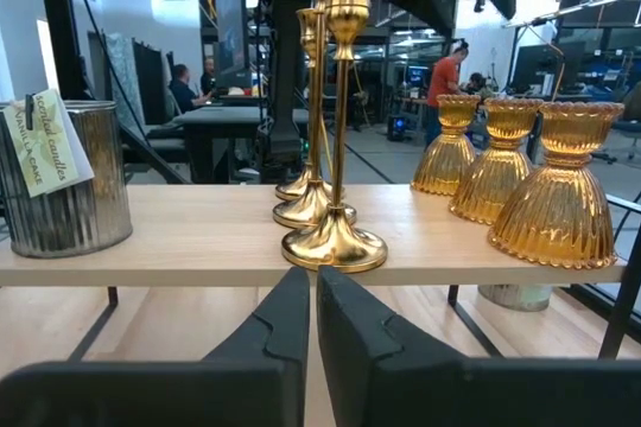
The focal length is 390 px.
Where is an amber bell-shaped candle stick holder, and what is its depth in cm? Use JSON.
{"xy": [553, 225], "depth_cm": 23.5}
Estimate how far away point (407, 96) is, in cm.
522.7
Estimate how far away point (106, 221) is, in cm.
25.1
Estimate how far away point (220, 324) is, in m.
0.42
